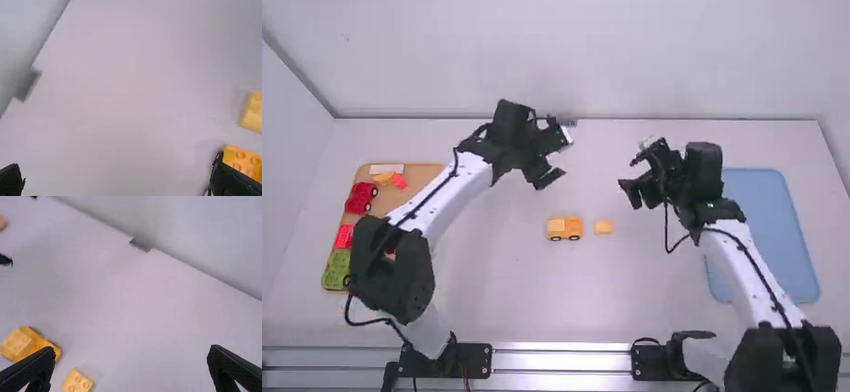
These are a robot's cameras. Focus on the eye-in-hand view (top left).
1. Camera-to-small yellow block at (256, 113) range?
roughly 24.5 cm
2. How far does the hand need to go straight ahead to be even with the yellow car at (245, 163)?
roughly 10.4 cm
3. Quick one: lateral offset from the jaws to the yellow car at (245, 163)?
right: 15.5 cm
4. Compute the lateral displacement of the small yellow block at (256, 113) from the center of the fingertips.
right: 17.9 cm
